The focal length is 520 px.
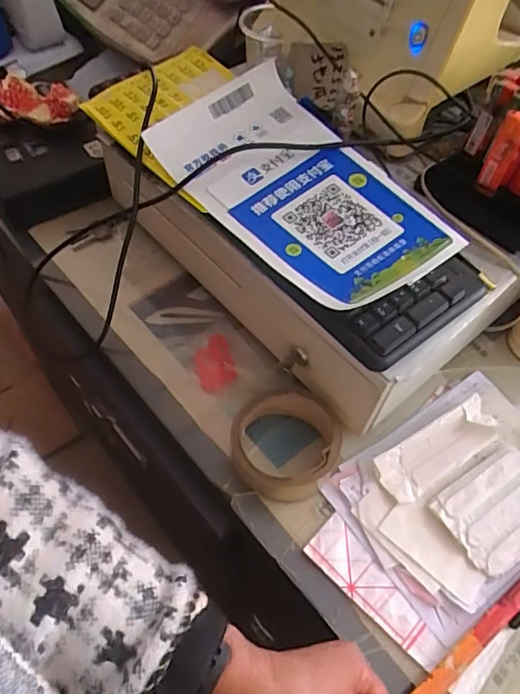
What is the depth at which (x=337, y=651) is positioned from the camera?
0.346 meters

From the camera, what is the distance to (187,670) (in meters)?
0.290

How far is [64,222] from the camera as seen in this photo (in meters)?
0.608

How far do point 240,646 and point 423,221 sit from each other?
351mm

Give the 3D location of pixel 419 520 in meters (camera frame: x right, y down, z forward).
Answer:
(0.132, 0.143, 0.428)

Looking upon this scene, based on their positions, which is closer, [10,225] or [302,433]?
[302,433]

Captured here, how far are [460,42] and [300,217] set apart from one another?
0.207 m

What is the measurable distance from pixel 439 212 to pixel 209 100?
237mm

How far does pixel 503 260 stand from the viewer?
1.489 ft

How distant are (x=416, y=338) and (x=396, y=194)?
14.7cm

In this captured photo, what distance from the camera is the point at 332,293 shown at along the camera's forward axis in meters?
0.387

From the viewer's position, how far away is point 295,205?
0.441 m

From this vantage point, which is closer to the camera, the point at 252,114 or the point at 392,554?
the point at 392,554

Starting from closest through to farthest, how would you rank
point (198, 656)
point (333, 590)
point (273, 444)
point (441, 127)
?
point (198, 656)
point (333, 590)
point (273, 444)
point (441, 127)

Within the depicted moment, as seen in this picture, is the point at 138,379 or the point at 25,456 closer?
the point at 25,456

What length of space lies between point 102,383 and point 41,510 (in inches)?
9.61

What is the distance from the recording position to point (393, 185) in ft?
1.523

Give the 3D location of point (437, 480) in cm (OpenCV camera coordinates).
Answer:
(15.2, 11.4, 44.4)

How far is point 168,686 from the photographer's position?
0.287 meters

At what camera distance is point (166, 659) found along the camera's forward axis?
288 mm

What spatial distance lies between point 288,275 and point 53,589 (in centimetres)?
26.4

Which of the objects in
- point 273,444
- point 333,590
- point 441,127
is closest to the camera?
point 333,590

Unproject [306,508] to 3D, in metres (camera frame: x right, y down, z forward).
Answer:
(0.040, 0.138, 0.441)
